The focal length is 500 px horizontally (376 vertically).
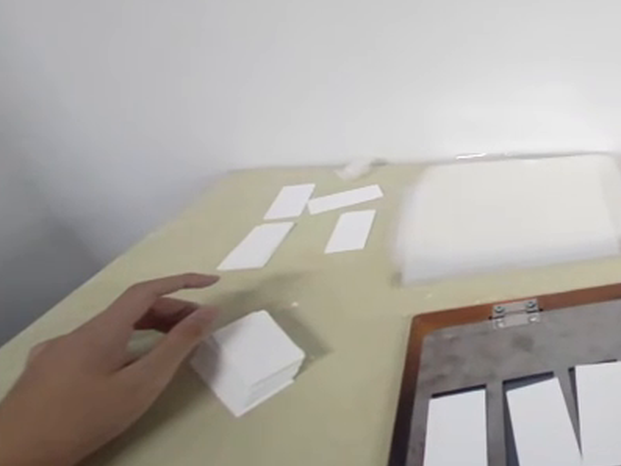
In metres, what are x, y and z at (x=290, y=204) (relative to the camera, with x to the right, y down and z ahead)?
(-0.028, -0.041, 0.709)

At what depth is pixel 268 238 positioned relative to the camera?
664mm

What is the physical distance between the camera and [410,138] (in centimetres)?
76.2

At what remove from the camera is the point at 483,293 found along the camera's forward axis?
485 mm

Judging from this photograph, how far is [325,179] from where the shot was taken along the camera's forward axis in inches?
29.11

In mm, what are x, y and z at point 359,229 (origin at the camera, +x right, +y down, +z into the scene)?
(40, 1, 631)

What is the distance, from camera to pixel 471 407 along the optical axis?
1.287 ft

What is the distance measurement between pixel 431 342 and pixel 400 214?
0.223m

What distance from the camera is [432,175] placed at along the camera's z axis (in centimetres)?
68.1

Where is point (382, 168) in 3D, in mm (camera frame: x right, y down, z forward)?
(68, -100, 732)

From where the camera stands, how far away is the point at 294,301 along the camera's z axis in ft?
1.861

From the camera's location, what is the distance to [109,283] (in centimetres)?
67.7

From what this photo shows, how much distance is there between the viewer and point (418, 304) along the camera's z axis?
504 millimetres
